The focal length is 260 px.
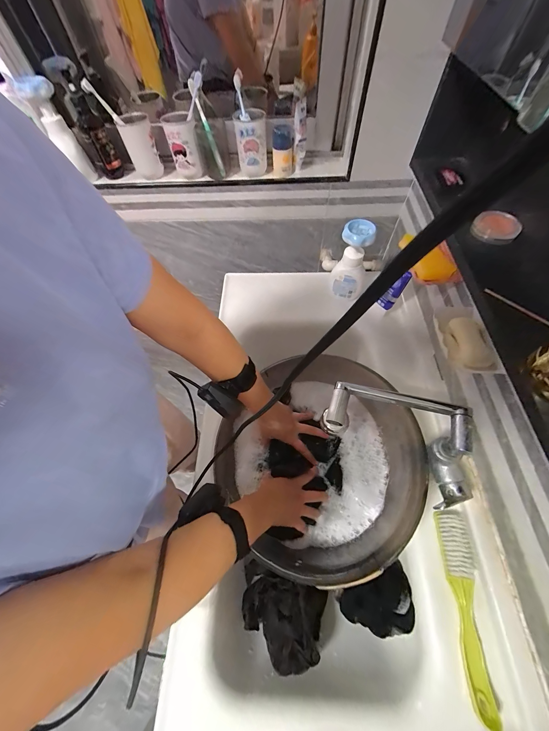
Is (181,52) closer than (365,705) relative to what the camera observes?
No

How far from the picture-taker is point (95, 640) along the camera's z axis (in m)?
0.186

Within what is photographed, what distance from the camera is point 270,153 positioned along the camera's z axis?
693mm

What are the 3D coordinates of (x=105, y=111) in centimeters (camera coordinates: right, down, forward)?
(-39.1, -58.6, 59.7)

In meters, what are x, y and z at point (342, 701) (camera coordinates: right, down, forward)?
(0.096, 0.473, 0.364)

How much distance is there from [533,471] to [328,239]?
0.771m

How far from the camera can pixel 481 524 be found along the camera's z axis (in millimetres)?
424

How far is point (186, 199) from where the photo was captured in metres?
0.727

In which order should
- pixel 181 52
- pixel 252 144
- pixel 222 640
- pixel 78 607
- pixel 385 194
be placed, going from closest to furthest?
pixel 78 607
pixel 222 640
pixel 252 144
pixel 385 194
pixel 181 52

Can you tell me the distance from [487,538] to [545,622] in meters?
0.100

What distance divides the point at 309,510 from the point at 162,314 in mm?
420

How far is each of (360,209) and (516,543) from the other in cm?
81.6

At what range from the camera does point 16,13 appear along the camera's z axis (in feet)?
1.631

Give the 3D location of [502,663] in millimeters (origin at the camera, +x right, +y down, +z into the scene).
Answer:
(320, 420, 365)

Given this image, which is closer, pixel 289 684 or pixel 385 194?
pixel 289 684

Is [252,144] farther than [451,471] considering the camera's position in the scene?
Yes

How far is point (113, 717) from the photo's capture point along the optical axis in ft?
2.963

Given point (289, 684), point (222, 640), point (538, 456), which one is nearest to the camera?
point (538, 456)

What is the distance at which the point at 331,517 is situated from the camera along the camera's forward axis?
48.7cm

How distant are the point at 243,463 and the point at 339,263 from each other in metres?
0.503

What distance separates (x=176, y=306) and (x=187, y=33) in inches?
54.57

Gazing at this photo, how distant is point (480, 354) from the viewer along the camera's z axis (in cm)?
40.6

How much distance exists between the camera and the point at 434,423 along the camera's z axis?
0.526 m
